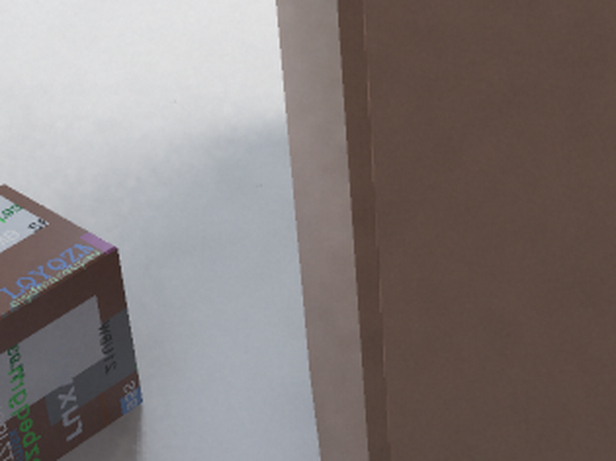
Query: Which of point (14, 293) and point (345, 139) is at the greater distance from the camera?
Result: point (14, 293)
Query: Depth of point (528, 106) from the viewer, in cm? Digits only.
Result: 23
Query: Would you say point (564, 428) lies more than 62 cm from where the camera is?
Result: no
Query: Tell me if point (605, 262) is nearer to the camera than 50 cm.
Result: yes
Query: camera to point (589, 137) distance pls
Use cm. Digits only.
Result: 24
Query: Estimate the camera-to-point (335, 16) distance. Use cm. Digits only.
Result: 23
